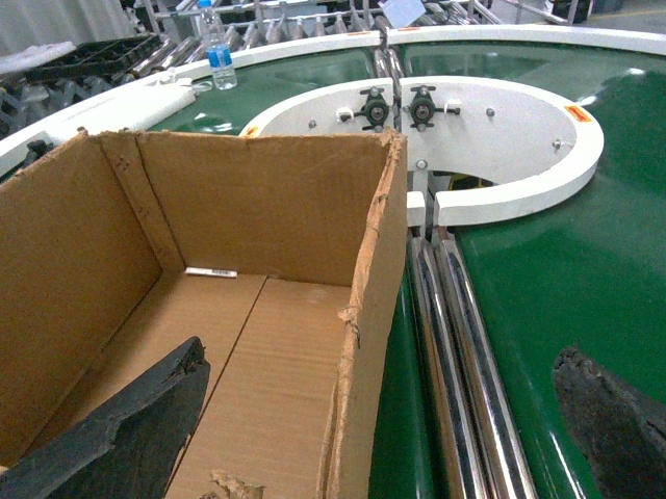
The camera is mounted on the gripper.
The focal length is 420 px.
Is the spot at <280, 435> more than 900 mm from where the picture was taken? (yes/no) No
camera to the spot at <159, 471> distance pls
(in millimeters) Roughly 80 mm
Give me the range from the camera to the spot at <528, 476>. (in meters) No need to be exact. Roughly 0.33 m
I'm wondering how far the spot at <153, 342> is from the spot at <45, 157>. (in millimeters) Roughly 209 mm
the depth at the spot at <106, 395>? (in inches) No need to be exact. Roughly 16 in
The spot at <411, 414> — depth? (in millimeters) Roughly 375 mm
